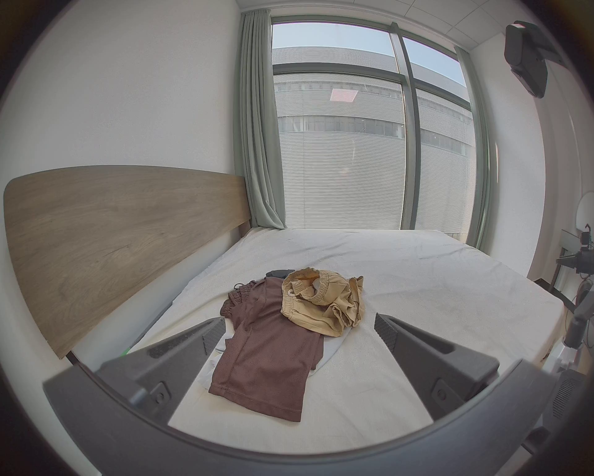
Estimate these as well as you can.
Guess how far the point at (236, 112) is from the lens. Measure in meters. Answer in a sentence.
In this image, the depth of the point at (236, 112) is roughly 1.131 m.
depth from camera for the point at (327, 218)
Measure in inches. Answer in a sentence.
The distance between the lens and the point at (327, 218) is 62.3 in.
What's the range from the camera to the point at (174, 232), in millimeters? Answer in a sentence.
From where the picture was taken, the point at (174, 232) is about 553 mm away.
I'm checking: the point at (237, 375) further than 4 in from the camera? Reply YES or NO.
YES.
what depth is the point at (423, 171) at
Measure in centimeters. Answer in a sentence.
Along the camera's viewing axis, the point at (423, 171) is 128.9 cm out.
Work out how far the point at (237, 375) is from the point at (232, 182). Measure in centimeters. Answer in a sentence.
The direct distance between the point at (237, 375) and the point at (232, 182) works out to 116.9 cm.
